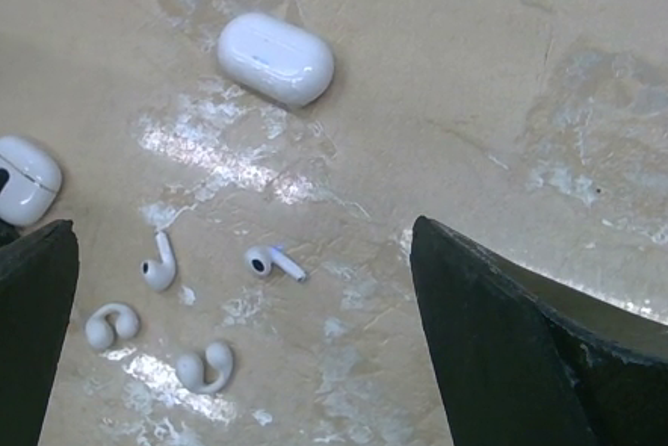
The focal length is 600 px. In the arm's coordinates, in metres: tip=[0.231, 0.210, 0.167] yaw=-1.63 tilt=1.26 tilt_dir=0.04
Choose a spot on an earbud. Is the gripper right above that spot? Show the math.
Earbud: pixel (100, 333)
Going straight down, the gripper lands at: (344, 306)
Error right in the picture ≈ -0.125 m
Error up in the picture ≈ -0.010 m
Picture right, in the arm's axes = (cos(yaw), sin(yaw)) = (cos(-1.63), sin(-1.63)) = (-0.059, -0.998)
Picture up, in the arm's axes = (-sin(yaw), cos(yaw)) = (0.998, -0.059)
Move = error right · picture right + error up · picture up = -0.125 · (-0.059, -0.998) + (-0.010) · (0.998, -0.059) = (-0.003, 0.125) m
Goal = tip + move = (0.231, 0.210) + (-0.003, 0.125) = (0.228, 0.335) m
Length of the move = √((-0.003)² + 0.125²) = 0.125 m
Lined up (within 0.02 m)? 0.125 ≥ 0.02, so no
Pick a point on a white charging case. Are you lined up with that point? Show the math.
White charging case: pixel (15, 180)
Going straight down, the gripper lands at: (344, 306)
Error right in the picture ≈ -0.177 m
Error up in the picture ≈ 0.073 m
Picture right, in the arm's axes = (cos(yaw), sin(yaw)) = (cos(-1.63), sin(-1.63)) = (-0.059, -0.998)
Picture up, in the arm's axes = (-sin(yaw), cos(yaw)) = (0.998, -0.059)
Move = error right · picture right + error up · picture up = -0.177 · (-0.059, -0.998) + 0.073 · (0.998, -0.059) = (0.083, 0.172) m
Goal = tip + move = (0.231, 0.210) + (0.083, 0.172) = (0.314, 0.382) m
Length of the move = √(0.083² + 0.172²) = 0.191 m
Lined up (within 0.02 m)? 0.191 ≥ 0.02, so no
